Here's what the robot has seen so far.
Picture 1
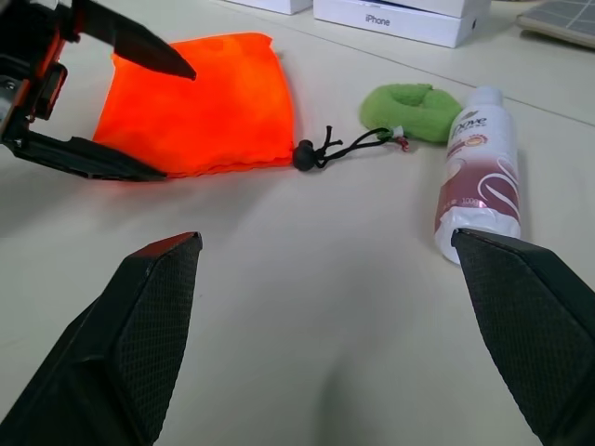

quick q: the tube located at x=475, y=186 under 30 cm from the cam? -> Yes.
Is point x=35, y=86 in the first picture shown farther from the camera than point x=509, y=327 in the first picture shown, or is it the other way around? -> point x=35, y=86 in the first picture shown
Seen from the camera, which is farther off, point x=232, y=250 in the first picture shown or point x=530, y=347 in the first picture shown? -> point x=232, y=250 in the first picture shown
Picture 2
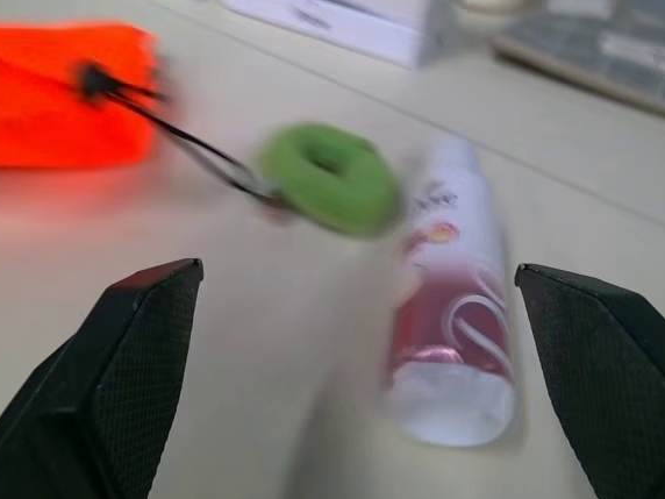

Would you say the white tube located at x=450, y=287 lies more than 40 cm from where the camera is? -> No.
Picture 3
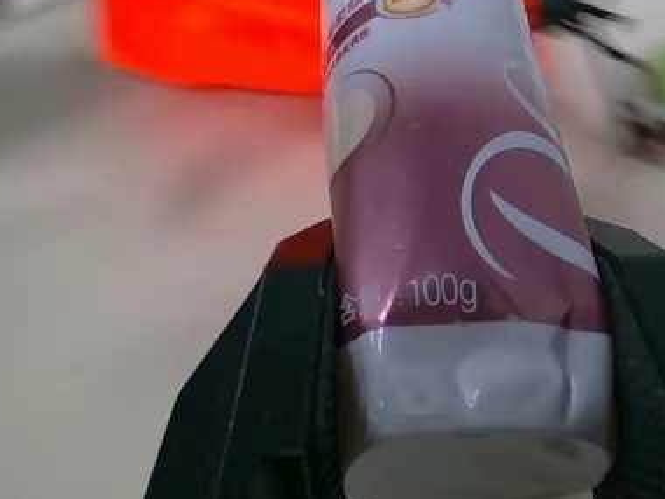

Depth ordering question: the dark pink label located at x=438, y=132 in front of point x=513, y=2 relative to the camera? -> Yes.
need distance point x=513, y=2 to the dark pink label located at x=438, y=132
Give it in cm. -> 4.2
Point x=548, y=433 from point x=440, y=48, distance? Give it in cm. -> 5.3
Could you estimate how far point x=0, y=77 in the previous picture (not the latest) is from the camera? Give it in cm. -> 21.8
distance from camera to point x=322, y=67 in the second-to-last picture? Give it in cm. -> 32.9
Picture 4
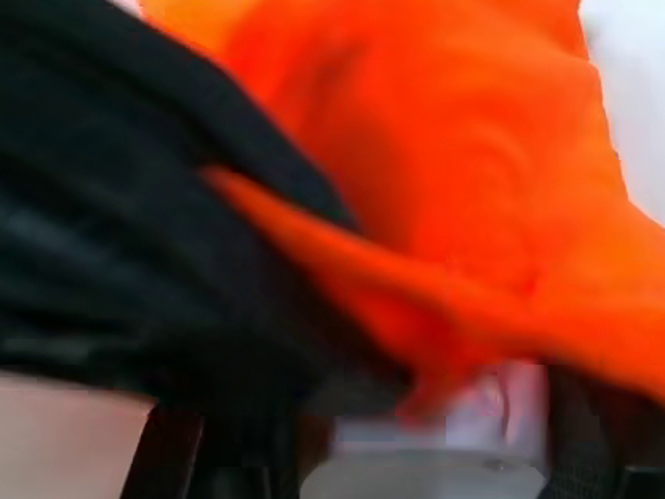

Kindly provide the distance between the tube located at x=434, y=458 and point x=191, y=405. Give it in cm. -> 2.6
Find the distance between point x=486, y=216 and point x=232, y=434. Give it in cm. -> 3.7
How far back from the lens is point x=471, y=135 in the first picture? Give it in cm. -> 20.3
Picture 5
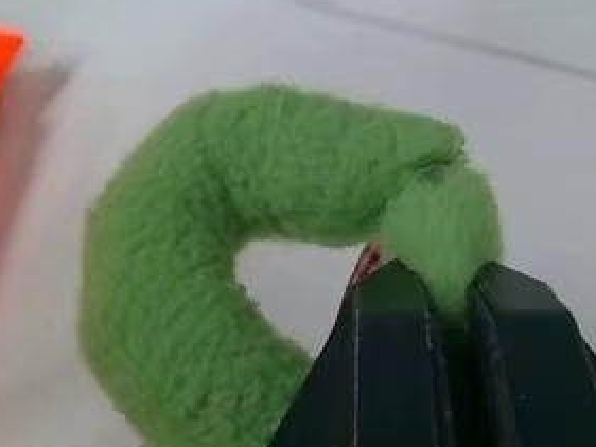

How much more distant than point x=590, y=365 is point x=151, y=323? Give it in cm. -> 2.2
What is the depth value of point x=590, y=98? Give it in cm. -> 25.3
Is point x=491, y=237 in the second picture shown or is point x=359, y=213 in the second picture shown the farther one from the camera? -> point x=359, y=213 in the second picture shown
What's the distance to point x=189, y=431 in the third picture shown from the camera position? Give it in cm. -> 6.3
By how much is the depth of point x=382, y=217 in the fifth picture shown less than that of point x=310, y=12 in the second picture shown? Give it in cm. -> 25.7
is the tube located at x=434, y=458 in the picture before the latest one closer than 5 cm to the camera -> No.
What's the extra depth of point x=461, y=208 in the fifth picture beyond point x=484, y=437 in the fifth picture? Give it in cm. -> 2.2
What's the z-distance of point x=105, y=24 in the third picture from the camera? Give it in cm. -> 22.9
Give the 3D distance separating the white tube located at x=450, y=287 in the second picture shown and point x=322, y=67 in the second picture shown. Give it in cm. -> 23.5
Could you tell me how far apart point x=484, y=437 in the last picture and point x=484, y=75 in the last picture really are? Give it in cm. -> 21.5
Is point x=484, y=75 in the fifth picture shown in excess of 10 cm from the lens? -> Yes.
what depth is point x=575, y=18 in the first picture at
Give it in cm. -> 36.4
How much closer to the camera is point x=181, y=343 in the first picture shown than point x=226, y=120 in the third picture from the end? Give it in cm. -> 15.5
